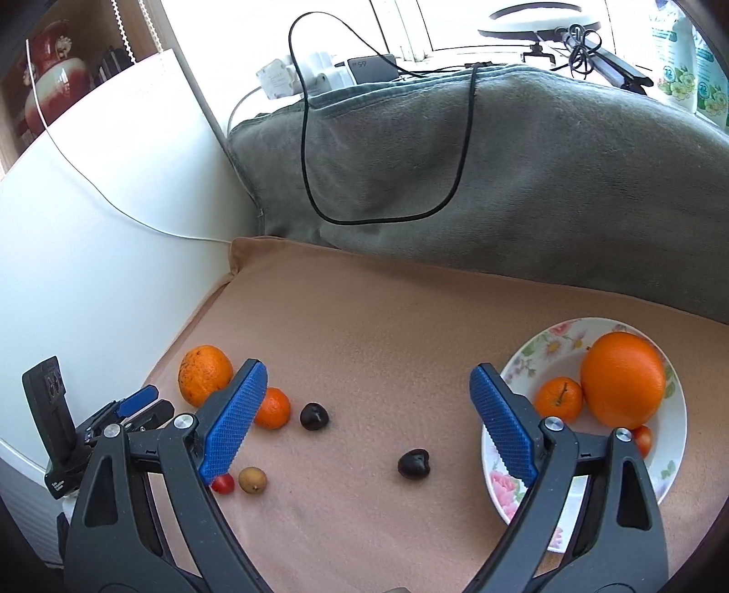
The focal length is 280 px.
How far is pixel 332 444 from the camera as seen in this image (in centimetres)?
21.1

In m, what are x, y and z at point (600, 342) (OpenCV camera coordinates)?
(0.162, 0.037, 0.142)

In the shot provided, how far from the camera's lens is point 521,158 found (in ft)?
0.52

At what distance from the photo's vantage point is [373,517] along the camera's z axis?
0.518ft

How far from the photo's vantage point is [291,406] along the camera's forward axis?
24.6cm

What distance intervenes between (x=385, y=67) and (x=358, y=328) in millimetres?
282

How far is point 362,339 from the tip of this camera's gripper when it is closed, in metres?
0.14

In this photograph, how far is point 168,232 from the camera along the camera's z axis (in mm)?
320

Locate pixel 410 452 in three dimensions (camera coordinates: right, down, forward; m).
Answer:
(0.032, 0.117, 0.176)

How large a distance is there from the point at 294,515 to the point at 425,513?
0.346 feet

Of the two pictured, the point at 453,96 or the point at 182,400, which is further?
the point at 182,400

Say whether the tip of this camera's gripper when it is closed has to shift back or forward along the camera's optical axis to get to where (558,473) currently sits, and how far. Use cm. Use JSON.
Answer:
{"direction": "back", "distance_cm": 8.3}

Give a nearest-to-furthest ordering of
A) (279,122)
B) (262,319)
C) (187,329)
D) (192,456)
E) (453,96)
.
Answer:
(192,456), (453,96), (279,122), (262,319), (187,329)

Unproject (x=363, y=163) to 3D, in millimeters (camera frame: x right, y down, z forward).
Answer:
(-2, -111, 234)

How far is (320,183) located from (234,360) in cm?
22.9

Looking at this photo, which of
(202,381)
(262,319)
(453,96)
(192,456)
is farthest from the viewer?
(262,319)

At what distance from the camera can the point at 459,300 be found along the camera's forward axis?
0.863ft

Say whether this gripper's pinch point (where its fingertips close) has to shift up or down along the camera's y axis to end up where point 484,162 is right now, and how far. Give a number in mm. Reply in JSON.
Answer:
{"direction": "up", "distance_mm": 130}

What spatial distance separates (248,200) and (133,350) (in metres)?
0.30

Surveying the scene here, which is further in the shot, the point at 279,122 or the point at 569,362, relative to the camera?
the point at 279,122

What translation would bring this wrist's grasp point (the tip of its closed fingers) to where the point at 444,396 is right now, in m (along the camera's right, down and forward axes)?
(0.063, 0.050, 0.080)

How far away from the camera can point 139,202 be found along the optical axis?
27.1 cm

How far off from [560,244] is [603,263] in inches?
1.93

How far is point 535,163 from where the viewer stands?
0.500 ft

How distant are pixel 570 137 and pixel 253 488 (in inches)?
13.84

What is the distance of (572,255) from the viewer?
0.18m
